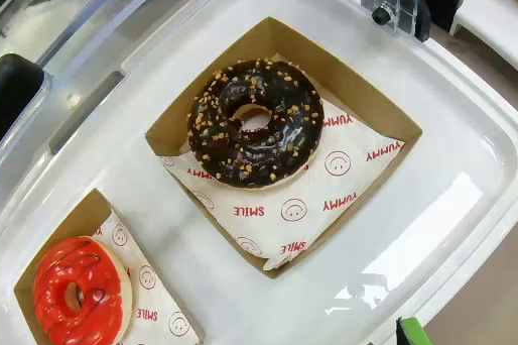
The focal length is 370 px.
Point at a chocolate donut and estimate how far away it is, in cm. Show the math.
Location: (263, 156)
Edges: (194, 153), (317, 91)
Span in pixels = sqrt((317 - 194)^2 + (153 - 91)^2) = 138 px
Actual span: about 8.9 cm
Distance from the camera = focal length * actual span / span in pixels = 370 * 8.9 / 138 = 23.9 cm
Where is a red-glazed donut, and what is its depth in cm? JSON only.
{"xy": [86, 333], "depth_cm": 21.8}
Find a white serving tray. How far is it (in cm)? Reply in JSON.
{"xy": [278, 334], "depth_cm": 22.6}
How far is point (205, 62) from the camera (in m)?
0.27
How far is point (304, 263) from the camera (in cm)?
23.4
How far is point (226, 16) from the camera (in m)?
0.27
